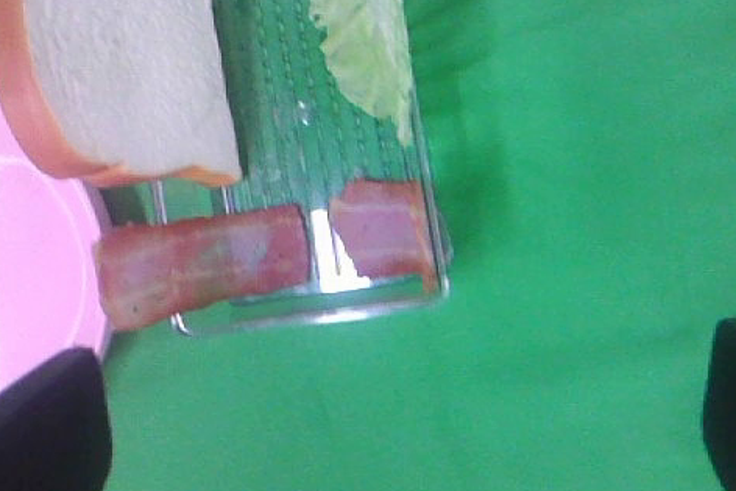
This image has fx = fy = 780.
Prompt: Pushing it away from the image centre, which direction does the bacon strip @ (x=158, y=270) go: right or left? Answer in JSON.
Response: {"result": "left"}

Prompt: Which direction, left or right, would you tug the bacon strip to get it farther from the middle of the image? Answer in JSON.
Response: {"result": "left"}

